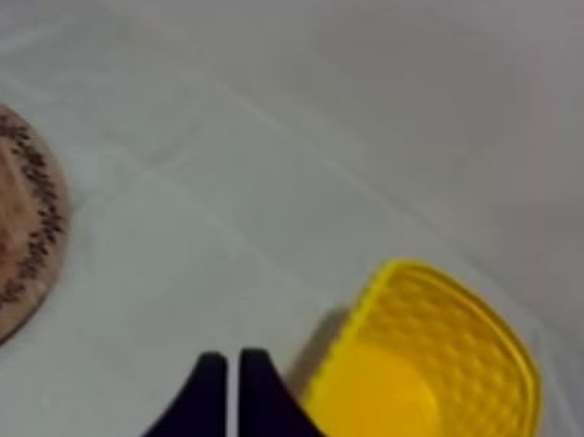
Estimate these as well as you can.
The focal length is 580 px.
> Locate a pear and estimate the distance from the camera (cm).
I don't see any pear in this image.
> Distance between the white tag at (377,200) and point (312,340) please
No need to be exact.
This photo doesn't show any white tag.
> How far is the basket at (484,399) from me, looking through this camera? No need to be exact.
44 cm
